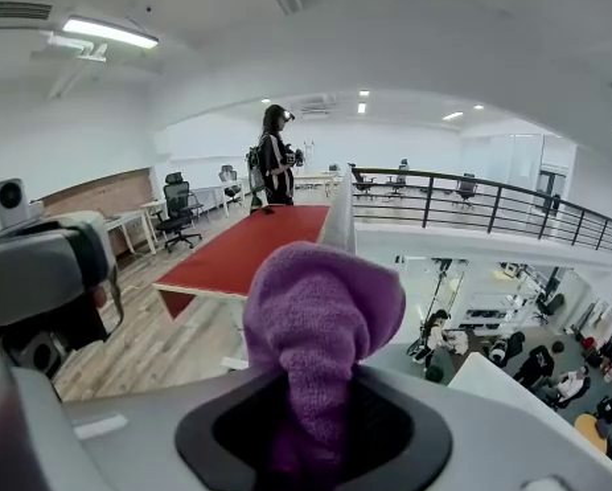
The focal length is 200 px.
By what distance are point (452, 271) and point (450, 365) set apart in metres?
3.030

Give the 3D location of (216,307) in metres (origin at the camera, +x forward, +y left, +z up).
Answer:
(1.661, 0.816, -0.546)

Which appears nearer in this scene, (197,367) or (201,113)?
(197,367)

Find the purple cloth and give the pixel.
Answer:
(321,315)

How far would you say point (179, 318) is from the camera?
154.2cm

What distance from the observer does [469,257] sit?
2.682 metres

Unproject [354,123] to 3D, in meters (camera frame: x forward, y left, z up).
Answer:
(6.013, -1.559, 4.067)

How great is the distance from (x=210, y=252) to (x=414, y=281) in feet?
20.847

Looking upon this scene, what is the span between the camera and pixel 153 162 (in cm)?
317.8

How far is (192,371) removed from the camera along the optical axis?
1075mm

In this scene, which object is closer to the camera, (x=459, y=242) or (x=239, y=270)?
(x=239, y=270)

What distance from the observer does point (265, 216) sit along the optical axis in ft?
4.706

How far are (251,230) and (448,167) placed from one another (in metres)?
7.685

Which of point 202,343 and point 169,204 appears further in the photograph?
point 169,204

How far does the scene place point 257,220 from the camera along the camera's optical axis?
1.351 meters

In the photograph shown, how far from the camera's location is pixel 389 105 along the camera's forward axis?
5.517 meters

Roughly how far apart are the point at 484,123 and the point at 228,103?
7.038 meters

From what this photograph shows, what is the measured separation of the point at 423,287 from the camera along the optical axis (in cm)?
541.2
